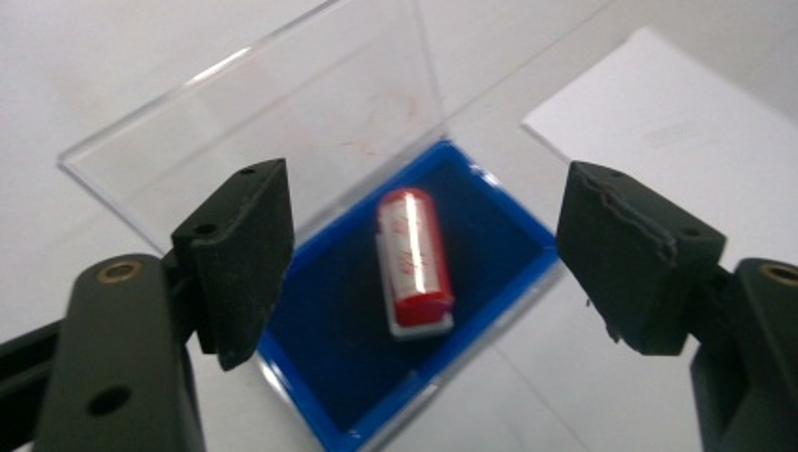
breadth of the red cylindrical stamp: 1.0 inches
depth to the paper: 9.1 inches
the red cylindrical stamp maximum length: 2.2 inches
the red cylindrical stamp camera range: 6.3 inches
